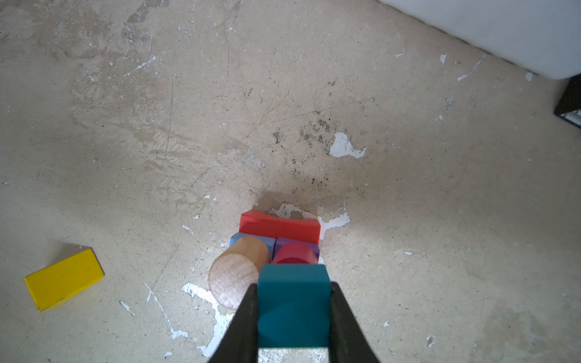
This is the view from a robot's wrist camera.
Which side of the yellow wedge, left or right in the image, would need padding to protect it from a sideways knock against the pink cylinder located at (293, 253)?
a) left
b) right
b)
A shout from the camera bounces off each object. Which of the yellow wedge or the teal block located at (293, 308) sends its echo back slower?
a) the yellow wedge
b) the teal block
a)
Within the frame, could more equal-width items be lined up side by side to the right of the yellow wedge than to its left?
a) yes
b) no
a)
